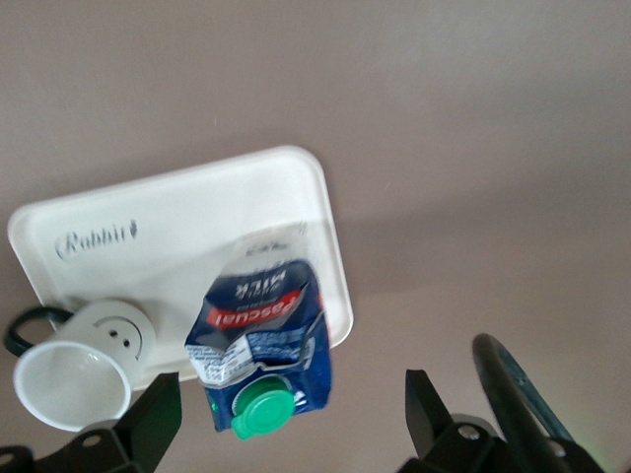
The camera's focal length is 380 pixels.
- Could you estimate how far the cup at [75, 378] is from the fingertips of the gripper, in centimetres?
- The cup at [75, 378] is 30.1 cm away.
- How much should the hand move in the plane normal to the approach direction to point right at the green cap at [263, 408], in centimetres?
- Move 1.7 cm left and 3.1 cm down.
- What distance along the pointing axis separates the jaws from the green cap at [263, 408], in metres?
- Something like 0.028 m.
